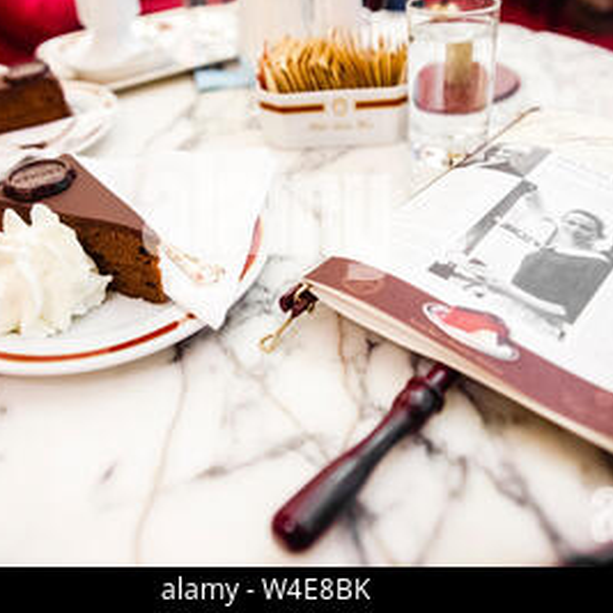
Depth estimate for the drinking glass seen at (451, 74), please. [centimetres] About 54 cm.
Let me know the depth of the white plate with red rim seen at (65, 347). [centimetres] About 39 cm.
